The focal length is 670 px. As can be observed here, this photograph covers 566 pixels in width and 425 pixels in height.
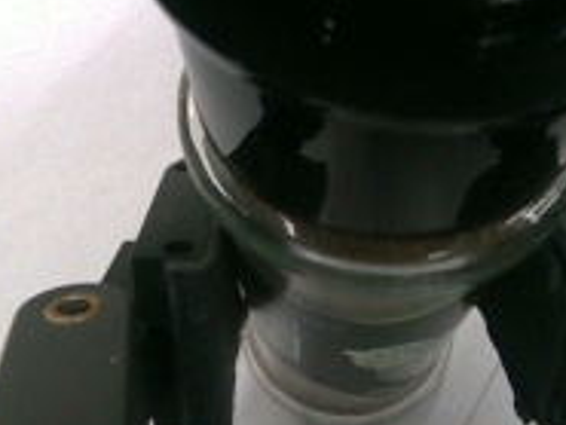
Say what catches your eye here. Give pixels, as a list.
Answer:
- small glass jar (359, 347)

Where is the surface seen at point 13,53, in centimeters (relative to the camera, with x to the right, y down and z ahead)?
(-6.8, -4.0, 17.5)

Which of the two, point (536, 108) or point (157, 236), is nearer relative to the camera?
point (536, 108)

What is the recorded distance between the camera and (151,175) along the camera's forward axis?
157 mm

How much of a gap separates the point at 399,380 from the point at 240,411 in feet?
0.156

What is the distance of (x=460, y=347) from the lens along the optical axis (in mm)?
134

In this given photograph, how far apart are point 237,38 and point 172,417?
0.043 meters

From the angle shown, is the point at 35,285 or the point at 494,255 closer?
the point at 494,255

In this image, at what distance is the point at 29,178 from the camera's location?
158 millimetres

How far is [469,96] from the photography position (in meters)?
0.035

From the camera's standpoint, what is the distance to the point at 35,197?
0.155 m

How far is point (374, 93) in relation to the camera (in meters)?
0.035

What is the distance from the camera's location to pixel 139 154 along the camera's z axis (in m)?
0.160

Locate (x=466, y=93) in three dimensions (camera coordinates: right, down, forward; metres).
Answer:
(0.010, -0.006, 0.035)

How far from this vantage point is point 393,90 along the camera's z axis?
0.035m

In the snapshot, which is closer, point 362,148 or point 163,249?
point 362,148

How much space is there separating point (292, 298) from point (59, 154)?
110 millimetres

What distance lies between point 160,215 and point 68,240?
0.289ft
